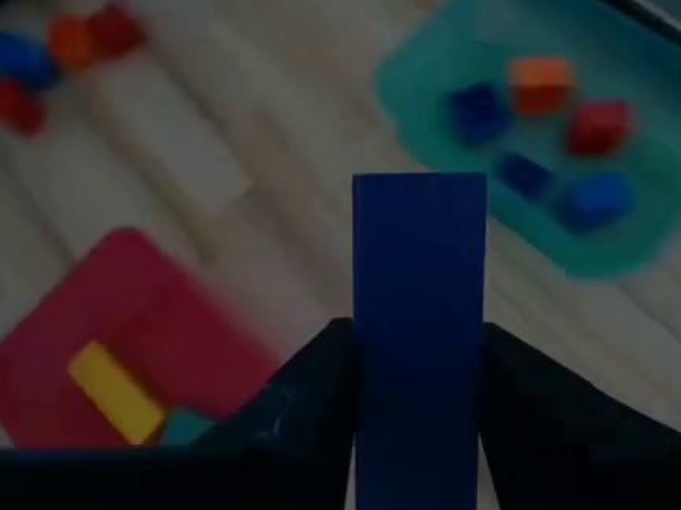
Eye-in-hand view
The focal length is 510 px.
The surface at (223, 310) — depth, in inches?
Roughly 13.7 inches.
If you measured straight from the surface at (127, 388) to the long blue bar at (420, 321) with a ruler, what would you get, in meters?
Looks like 0.286 meters.
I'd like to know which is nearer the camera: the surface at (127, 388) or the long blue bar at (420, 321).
The long blue bar at (420, 321), I think.
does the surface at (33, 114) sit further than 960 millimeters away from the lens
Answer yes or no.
no
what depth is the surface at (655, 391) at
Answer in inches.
11.1 inches or so.
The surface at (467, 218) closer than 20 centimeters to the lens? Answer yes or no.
yes
